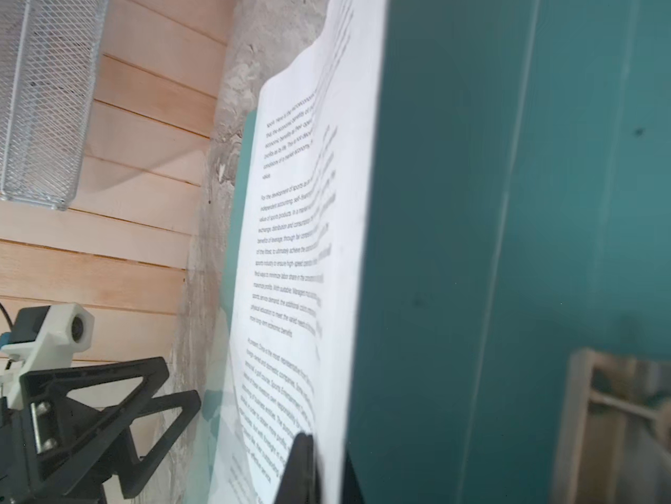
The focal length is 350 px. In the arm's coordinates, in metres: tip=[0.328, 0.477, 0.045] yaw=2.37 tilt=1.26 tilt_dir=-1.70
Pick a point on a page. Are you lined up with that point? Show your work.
Page: pixel (296, 203)
Going straight down, the gripper lands at: (388, 445)
Gap right in the image ≈ -0.050 m
Gap up in the image ≈ 0.102 m
Image right, in the arm's axes = (cos(yaw), sin(yaw)) = (cos(2.37), sin(2.37)) = (-0.717, 0.697)
Image up, in the arm's axes = (-sin(yaw), cos(yaw)) = (-0.697, -0.717)
Move = gap right × image right + gap up × image up = -0.050 × (-0.717, 0.697) + 0.102 × (-0.697, -0.717) = (-0.035, -0.108) m
Goal = tip + move = (0.328, 0.477) + (-0.035, -0.108) = (0.293, 0.369) m
Distance to move = √((-0.035)² + (-0.108)²) = 0.114 m
Lined up (within 0.02 m)? 0.114 ≥ 0.02, so no
